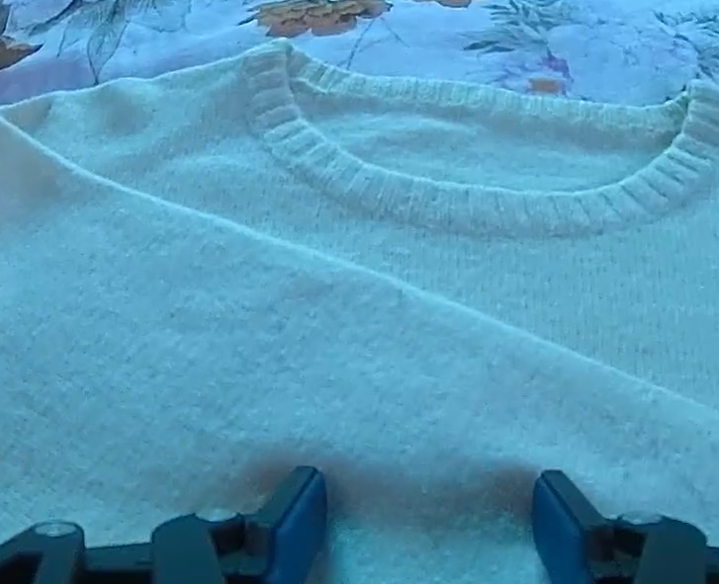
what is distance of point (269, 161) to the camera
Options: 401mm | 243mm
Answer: 243mm
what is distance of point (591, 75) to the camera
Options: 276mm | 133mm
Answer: 276mm
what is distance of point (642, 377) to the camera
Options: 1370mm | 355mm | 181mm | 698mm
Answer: 181mm
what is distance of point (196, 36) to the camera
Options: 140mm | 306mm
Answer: 306mm
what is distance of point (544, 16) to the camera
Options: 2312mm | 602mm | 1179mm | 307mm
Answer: 307mm
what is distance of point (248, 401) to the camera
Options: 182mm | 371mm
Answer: 182mm
